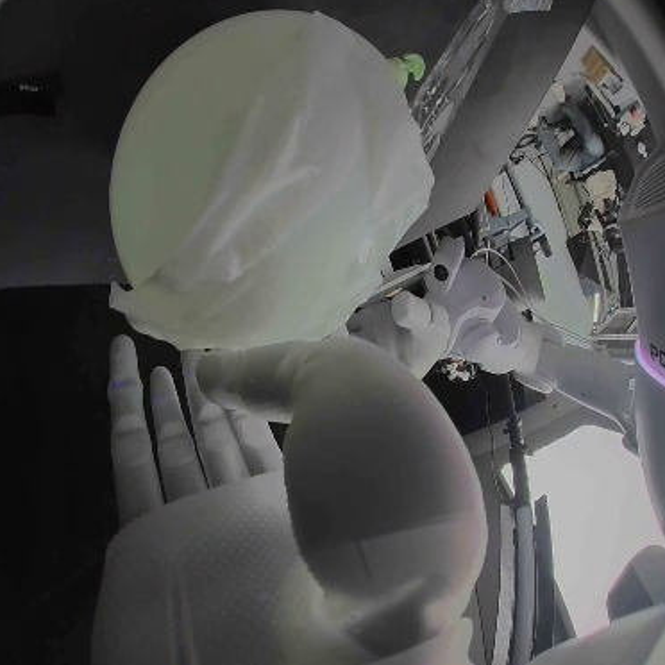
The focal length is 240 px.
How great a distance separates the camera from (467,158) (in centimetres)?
35.7

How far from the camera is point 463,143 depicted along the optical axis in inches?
12.60

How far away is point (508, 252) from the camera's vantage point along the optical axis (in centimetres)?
123.3

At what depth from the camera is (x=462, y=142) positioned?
1.036 feet

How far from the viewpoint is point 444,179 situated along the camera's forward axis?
407 millimetres

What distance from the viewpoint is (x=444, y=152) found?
13.23 inches

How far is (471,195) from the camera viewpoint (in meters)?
0.496
